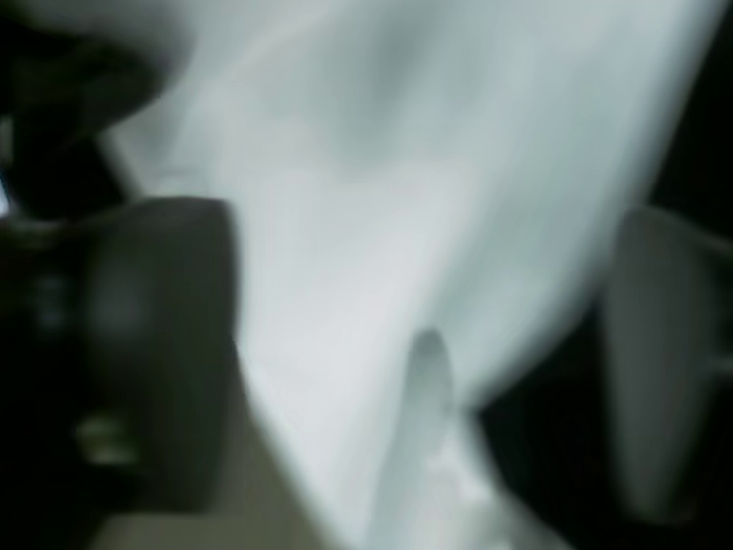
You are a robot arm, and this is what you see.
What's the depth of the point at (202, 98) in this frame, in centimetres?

37.9 cm

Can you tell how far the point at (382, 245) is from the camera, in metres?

0.319 m

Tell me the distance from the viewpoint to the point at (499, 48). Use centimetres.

29.5 cm

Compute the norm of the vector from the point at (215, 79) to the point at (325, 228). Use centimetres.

10.4 cm

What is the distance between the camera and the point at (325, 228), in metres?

0.336 m

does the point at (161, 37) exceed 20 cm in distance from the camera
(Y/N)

Y

